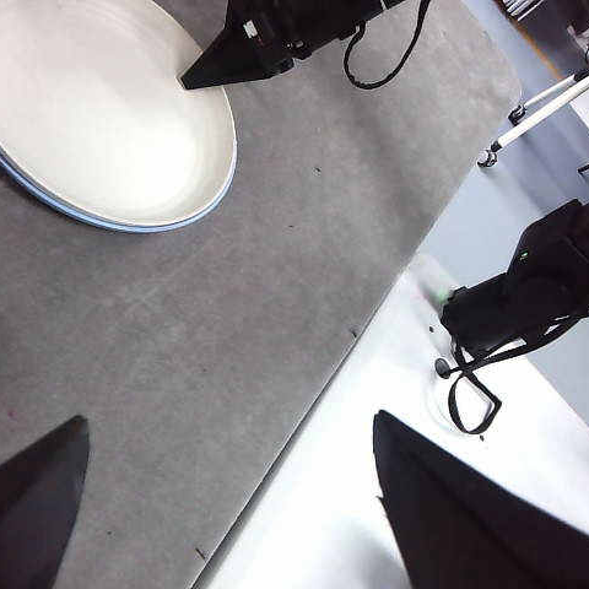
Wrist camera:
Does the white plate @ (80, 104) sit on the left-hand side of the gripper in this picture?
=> yep
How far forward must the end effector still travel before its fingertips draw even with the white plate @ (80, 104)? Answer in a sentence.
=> Along where the gripper points, the separation between its tips and the white plate @ (80, 104) is 324 millimetres.
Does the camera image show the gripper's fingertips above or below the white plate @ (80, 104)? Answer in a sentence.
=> The gripper's fingertips appear below the white plate @ (80, 104) in the camera image.
